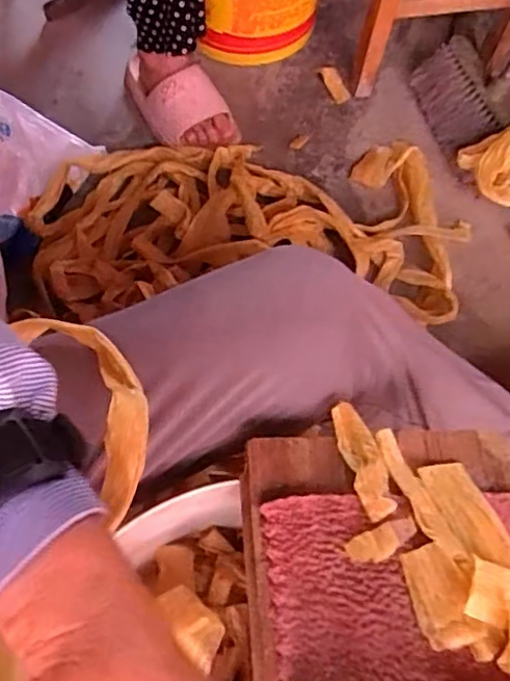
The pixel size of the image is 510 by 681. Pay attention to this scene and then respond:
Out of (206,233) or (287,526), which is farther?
(206,233)

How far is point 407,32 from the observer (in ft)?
3.46

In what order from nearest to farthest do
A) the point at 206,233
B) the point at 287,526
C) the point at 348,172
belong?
the point at 287,526 → the point at 206,233 → the point at 348,172

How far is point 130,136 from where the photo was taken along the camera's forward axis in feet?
3.03

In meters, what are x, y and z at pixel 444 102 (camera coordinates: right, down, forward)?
(0.269, -0.352, 0.926)

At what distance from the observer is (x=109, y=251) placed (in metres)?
0.78

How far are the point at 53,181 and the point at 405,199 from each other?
0.49 meters

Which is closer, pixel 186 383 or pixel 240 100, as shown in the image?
pixel 186 383

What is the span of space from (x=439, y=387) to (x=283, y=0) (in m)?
0.66

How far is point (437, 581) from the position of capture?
1.133 ft

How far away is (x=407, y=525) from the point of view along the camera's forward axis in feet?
1.17

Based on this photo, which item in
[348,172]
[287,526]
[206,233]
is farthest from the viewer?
[348,172]

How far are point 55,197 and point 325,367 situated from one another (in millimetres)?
555

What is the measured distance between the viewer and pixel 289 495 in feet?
1.21

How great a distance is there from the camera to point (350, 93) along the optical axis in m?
0.96

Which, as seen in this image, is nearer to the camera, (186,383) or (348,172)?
(186,383)

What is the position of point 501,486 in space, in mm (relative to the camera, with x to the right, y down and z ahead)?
(139, 83, 385)

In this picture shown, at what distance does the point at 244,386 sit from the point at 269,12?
0.73 metres

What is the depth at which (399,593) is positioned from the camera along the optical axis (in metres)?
0.35

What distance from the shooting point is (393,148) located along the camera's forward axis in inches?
35.55

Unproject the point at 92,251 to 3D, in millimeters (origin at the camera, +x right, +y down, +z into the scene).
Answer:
(-219, -120, 782)

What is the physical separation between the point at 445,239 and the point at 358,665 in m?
0.59

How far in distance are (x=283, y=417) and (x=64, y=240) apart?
1.558ft
